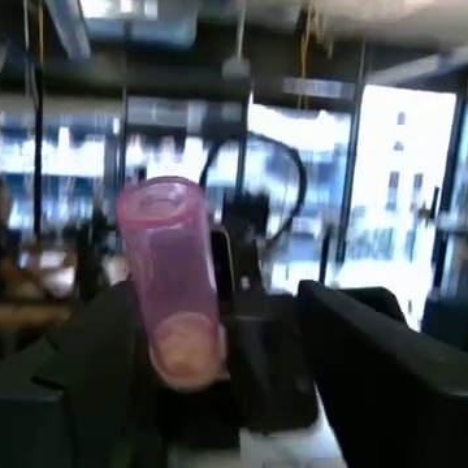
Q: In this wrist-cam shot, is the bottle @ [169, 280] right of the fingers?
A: No.
